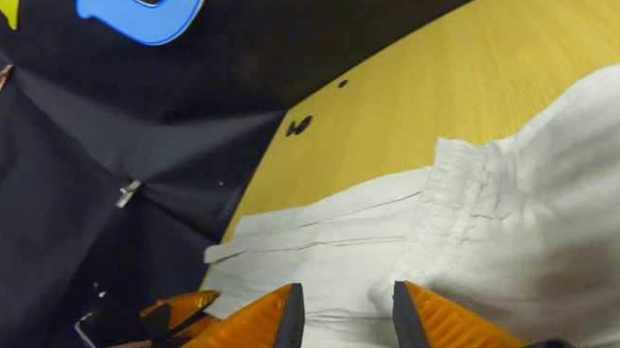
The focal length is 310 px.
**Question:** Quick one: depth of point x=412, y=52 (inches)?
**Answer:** About 18.3 in.

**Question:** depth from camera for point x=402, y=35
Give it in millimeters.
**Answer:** The camera is 482 mm from point x=402, y=35.

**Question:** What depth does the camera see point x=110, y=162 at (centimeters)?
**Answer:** I'd say 76.4 cm.

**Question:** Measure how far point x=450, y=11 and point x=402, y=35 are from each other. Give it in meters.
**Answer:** My estimate is 0.106 m.

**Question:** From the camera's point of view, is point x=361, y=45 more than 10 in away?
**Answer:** Yes

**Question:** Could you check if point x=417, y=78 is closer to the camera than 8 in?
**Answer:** No

